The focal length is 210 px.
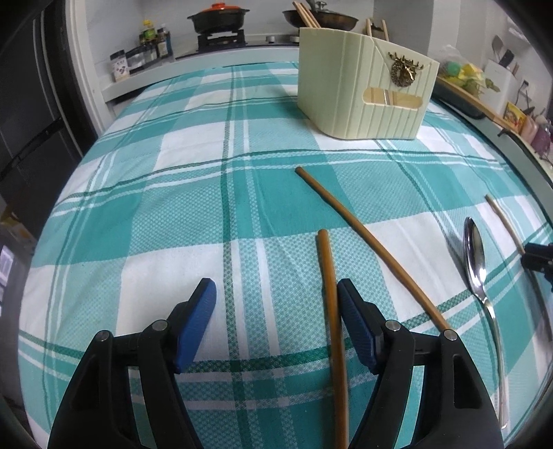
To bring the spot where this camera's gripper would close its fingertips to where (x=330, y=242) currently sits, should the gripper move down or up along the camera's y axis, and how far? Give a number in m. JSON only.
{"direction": "up", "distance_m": 0.026}

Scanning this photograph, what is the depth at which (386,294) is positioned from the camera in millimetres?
113

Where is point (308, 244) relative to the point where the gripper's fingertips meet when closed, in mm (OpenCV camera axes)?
(22, -25, 5)

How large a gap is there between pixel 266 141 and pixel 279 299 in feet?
0.527

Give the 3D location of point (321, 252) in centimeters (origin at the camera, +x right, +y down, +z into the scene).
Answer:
(2.9, 1.5, 13.1)

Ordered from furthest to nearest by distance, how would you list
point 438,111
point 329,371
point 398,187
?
point 438,111 > point 398,187 > point 329,371

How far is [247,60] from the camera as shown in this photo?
468mm

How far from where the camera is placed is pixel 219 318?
0.352 ft

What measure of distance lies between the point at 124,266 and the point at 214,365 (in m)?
0.093

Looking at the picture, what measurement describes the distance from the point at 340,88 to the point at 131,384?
28.8 centimetres

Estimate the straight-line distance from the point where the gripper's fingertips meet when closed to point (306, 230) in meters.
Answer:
0.041

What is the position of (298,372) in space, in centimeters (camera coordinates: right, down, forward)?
(1.2, 7.2, 8.9)

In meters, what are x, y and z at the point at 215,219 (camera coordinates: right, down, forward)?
(-0.042, -0.007, 0.148)

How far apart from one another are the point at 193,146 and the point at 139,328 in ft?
0.606

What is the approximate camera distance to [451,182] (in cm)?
18.1

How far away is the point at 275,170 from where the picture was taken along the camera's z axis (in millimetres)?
179

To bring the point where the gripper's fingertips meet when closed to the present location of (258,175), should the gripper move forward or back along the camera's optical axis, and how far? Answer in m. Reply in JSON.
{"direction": "forward", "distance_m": 0.045}

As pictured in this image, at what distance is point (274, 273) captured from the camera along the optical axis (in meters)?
0.123

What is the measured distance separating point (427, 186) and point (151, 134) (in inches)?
13.44

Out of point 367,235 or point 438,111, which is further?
point 438,111

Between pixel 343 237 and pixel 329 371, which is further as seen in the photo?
pixel 343 237

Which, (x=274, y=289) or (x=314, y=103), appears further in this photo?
(x=314, y=103)

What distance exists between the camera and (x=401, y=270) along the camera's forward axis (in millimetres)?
119

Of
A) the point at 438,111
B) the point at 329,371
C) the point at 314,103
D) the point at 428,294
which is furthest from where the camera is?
the point at 438,111

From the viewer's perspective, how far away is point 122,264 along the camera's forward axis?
4.91 inches

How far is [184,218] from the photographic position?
0.488 ft

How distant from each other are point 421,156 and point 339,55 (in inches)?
6.06
